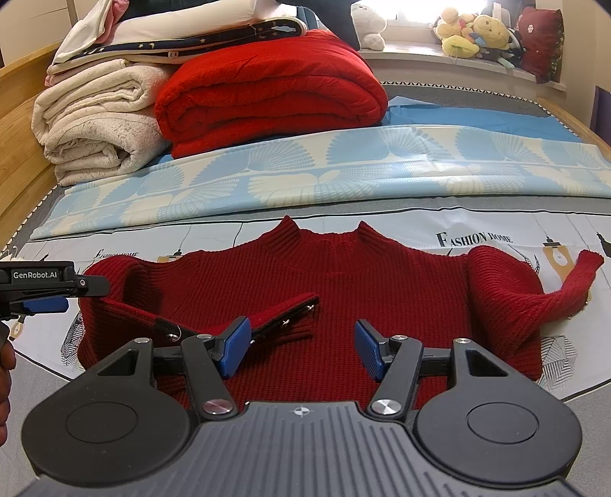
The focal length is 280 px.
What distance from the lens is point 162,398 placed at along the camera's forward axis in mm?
57

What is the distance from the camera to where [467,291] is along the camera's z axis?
291 mm

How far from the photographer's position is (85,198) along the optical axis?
64.9cm

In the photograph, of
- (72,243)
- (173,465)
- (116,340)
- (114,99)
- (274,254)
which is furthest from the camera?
(114,99)

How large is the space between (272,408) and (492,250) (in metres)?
0.325

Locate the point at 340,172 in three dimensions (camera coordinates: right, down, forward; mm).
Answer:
(69, -156, 505)

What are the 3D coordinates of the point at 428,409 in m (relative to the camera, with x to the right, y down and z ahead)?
(0.029, 0.035, 0.054)

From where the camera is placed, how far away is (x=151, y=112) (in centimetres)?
65.1

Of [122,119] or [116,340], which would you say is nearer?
[116,340]

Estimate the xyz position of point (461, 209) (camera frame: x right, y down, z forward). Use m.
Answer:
(0.252, -0.077, 0.398)

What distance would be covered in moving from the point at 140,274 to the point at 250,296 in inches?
5.26

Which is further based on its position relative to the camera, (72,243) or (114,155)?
(114,155)

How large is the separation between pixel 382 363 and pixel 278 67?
592 millimetres

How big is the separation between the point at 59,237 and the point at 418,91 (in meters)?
1.213

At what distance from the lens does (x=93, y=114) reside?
58.4cm

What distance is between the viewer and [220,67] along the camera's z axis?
0.497m

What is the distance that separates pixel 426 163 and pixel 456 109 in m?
0.411

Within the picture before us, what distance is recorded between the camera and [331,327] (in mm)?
299

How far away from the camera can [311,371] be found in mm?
267

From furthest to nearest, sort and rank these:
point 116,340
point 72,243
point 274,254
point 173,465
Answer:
point 72,243
point 274,254
point 116,340
point 173,465

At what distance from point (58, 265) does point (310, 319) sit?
0.822 feet

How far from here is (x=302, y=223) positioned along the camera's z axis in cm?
43.2

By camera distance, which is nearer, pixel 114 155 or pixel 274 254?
pixel 274 254
